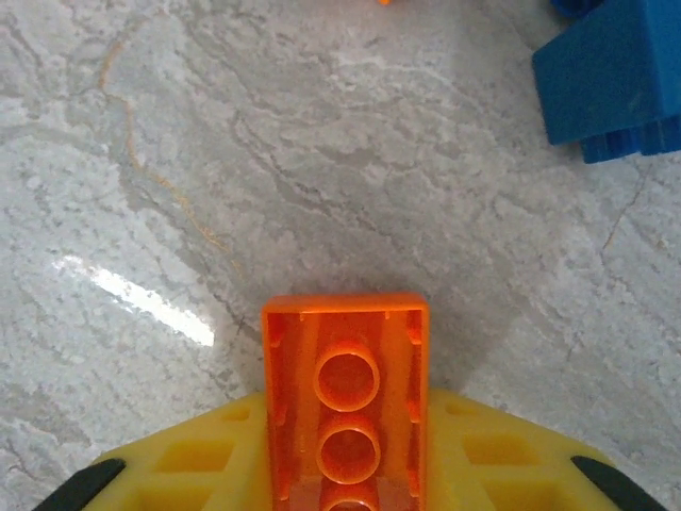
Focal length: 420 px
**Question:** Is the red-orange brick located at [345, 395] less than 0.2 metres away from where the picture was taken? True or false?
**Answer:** true

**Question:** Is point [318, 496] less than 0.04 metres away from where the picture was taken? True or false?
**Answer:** false

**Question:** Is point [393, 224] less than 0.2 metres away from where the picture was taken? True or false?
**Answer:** true

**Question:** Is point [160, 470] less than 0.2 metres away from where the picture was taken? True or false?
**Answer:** true

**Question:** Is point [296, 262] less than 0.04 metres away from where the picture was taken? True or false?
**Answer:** false

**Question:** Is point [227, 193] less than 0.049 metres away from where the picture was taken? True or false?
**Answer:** false

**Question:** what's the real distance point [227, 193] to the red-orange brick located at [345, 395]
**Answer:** roughly 0.048 metres

